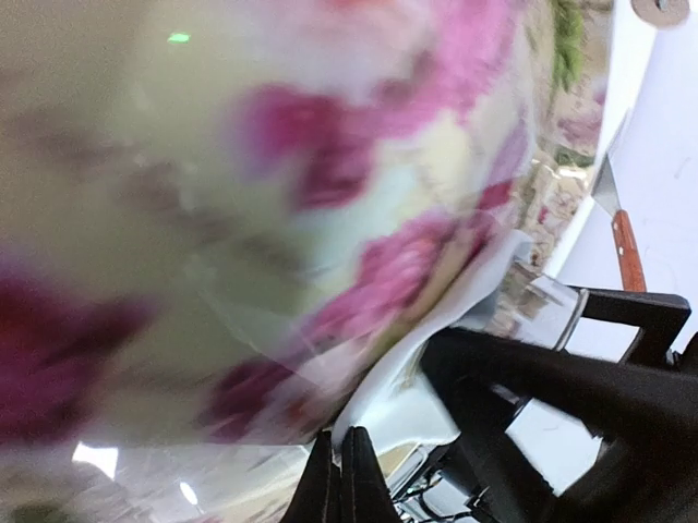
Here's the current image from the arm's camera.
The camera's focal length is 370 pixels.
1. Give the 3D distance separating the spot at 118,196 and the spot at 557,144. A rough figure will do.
about 15 centimeters
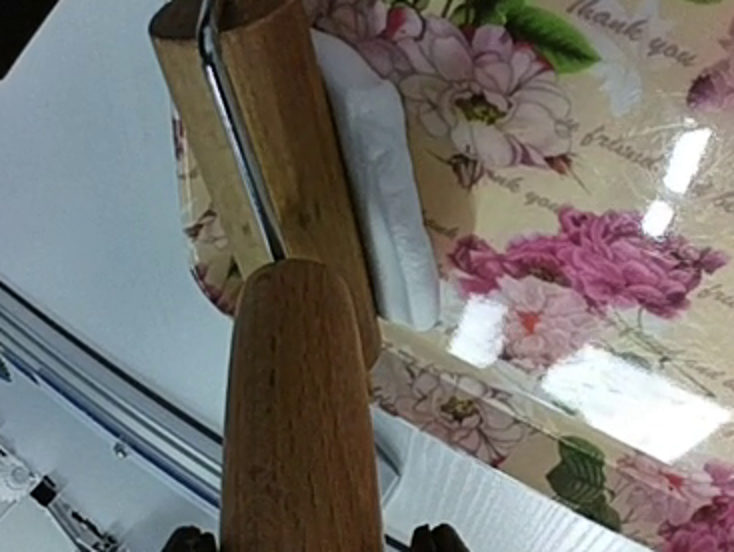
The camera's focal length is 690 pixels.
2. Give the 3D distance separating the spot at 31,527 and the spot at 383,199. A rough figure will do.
about 181 centimeters
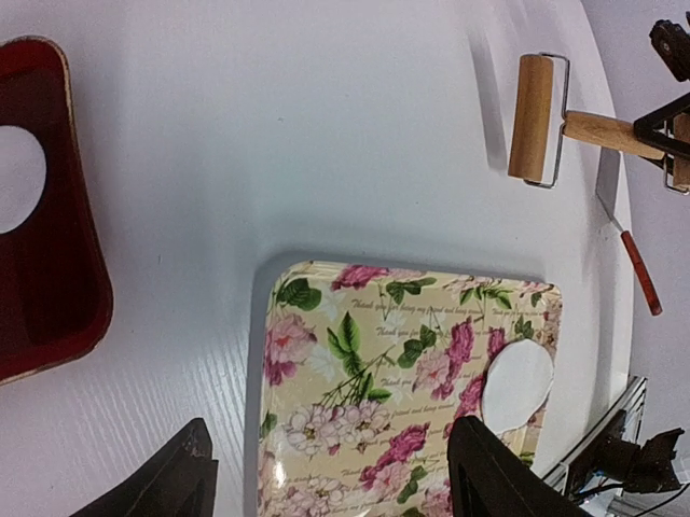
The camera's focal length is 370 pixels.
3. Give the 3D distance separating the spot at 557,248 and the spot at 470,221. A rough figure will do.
about 15 centimeters
